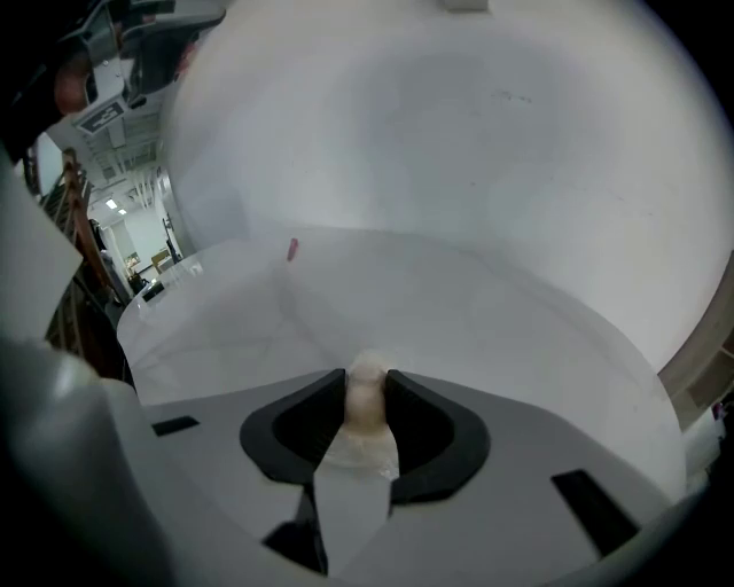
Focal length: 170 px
How far is the short pale cream stick at x=365, y=419 from point x=310, y=208? Roughly is fine. Write numbers in words.
=> Sixty centimetres.
Between point x=467, y=171 and the short pale cream stick at x=365, y=419, which is at greater depth?
=> Point x=467, y=171.
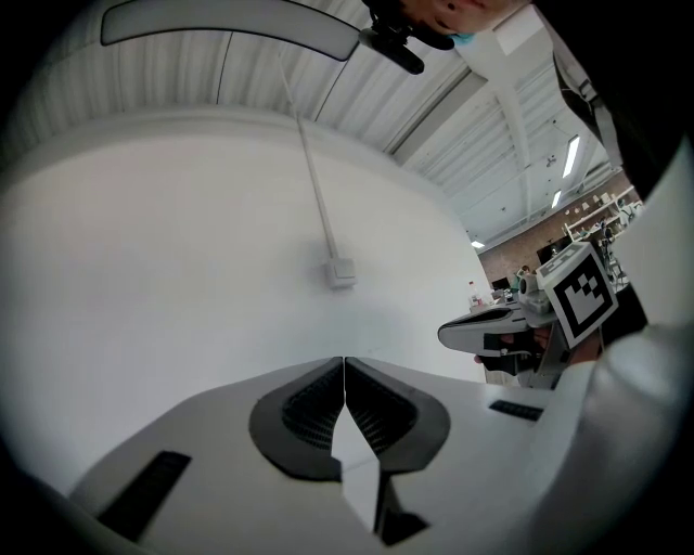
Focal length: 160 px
How far is the small box at x=342, y=272 from point x=322, y=216? Roughly is fine. Write numbers in words.
=> Twenty-six centimetres.
Between point x=201, y=204 and point x=232, y=331, which is at greater depth?
=> Point x=201, y=204.
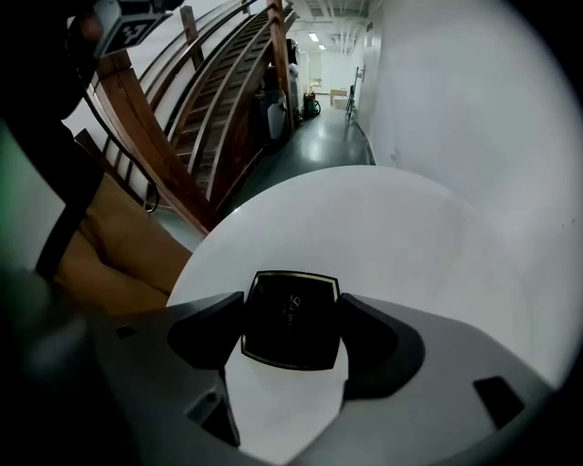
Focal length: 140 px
How far is point x=407, y=147 from point x=270, y=248? Roughly is fine. Write numbers in words.
=> One hundred nine centimetres.
Between point x=277, y=201 and point x=407, y=147, which is at greater depth?
=> Point x=407, y=147.
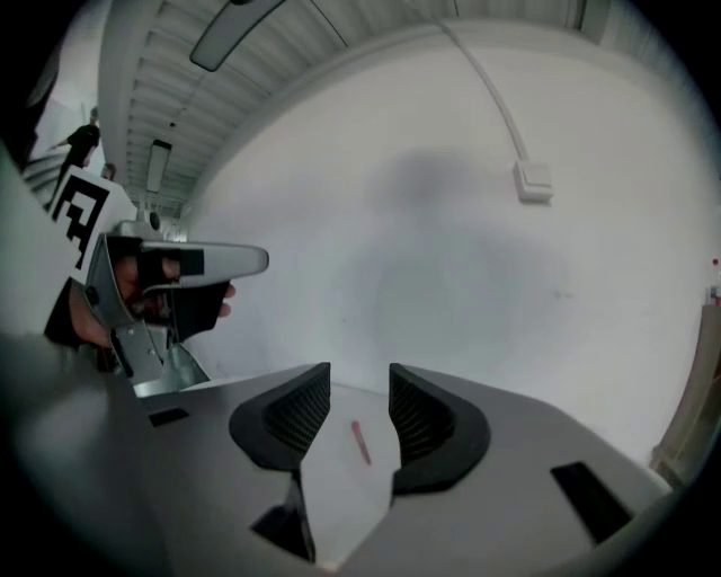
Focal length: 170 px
How far is point x=233, y=251 from the pink pencil at x=361, y=441? Roughly is fine. Write numbers in words.
=> Forty-five centimetres.
Between point x=338, y=250 and the pink pencil at x=361, y=441, which is at greater depth?
=> Point x=338, y=250.
